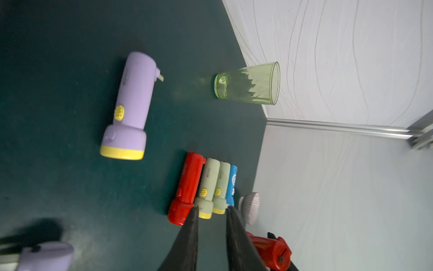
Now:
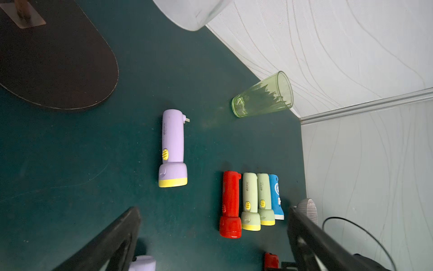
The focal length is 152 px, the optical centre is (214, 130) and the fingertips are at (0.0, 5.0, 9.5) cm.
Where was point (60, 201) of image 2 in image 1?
out of view
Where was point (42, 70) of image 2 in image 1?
out of view
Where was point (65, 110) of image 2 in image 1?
out of view
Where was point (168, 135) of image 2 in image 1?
[129, 87]
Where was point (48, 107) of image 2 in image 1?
out of view
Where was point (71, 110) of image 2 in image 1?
out of view
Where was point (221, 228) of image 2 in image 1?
[171, 213]
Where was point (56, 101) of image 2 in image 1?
out of view
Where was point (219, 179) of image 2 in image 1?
[181, 159]
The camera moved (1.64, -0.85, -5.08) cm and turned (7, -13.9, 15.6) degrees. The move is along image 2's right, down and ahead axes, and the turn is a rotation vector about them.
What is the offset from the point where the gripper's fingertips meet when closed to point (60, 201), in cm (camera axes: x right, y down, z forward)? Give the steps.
In image 1: out of view, so can't triangulate
Estimated depth: about 17.6 cm
Right of the camera: about -17.9 cm
Down from the camera: about 7.7 cm
Offset = (right, down, depth) - fingertips = (-17.9, 7.7, 17.6) - (0.0, 5.0, 9.5) = (-17.9, 2.7, 8.1) cm
Between the fingers? no
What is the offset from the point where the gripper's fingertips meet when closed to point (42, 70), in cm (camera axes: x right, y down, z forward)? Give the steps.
In image 1: out of view, so can't triangulate
Estimated depth: about 17.1 cm
Right of the camera: about -19.5 cm
Down from the camera: about -6.4 cm
Offset = (right, down, depth) - fingertips = (-19.5, -6.4, 17.1) - (0.0, 5.0, 9.5) = (-19.5, -11.4, 7.6) cm
Between the fingers? no
